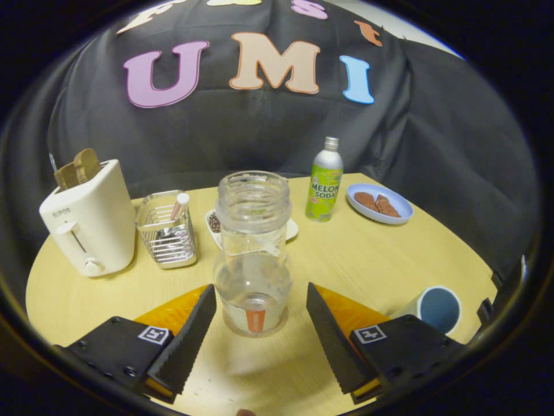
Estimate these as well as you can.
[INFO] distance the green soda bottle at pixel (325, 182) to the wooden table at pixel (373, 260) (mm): 184
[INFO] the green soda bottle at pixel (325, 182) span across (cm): 5.8
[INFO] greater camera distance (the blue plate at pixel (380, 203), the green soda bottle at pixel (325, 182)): blue plate
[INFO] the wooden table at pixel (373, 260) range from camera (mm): 278
